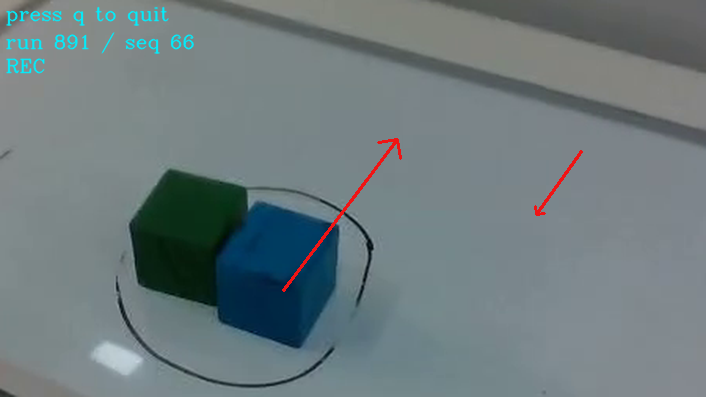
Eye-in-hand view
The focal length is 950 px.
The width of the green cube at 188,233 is 5.0cm.
